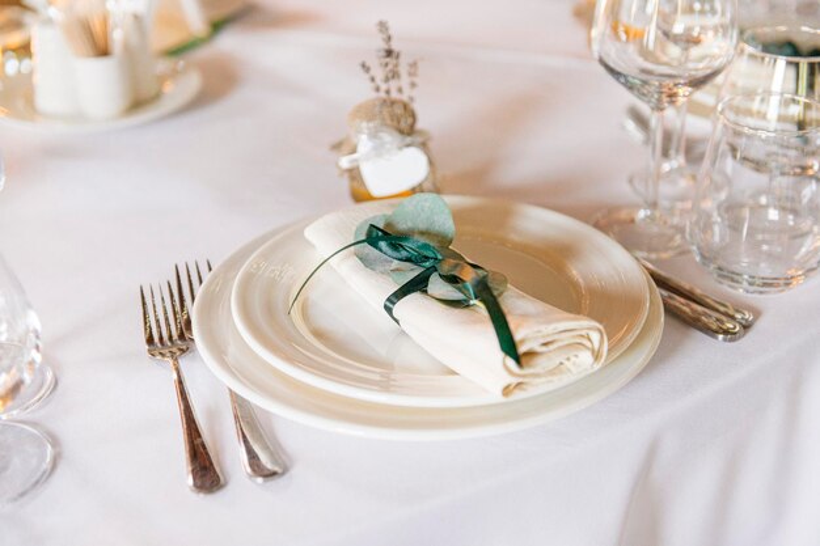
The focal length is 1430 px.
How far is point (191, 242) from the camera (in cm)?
103.4
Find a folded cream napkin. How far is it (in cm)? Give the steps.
Pixel: (470, 325)
Opposite edges: (305, 236), (594, 369)
Size in pixels = √((594 − 305)² + (369 − 236)²) = 318 px
True size ≈ 17.4 cm
Distance from the camera = focal length × true size / size in pixels = 1430 × 17.4 / 318 = 78.2 cm
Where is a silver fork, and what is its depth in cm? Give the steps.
Pixel: (242, 410)
Opposite edges: (177, 266), (269, 478)
Size in pixels = √((269 − 177)² + (478 − 266)²) = 231 px
True size ≈ 12.8 cm
Distance from the camera = focal length × true size / size in pixels = 1430 × 12.8 / 231 = 79.2 cm
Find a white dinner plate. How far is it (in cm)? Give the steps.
Pixel: (389, 415)
Opposite edges: (205, 360), (625, 384)
Size in pixels = √((625 − 205)² + (384 − 360)²) = 421 px
True size ≈ 23.3 cm
Distance from the camera = focal length × true size / size in pixels = 1430 × 23.3 / 421 = 79.1 cm
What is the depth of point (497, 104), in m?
1.258
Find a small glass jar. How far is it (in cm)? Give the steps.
Pixel: (383, 143)
Opposite edges: (379, 97), (387, 198)
Size in pixels = √((387 − 379)² + (198 − 97)²) = 101 px
True size ≈ 7.3 cm
Distance from the camera = focal length × true size / size in pixels = 1430 × 7.3 / 101 = 103.4 cm
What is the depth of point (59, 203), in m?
1.106
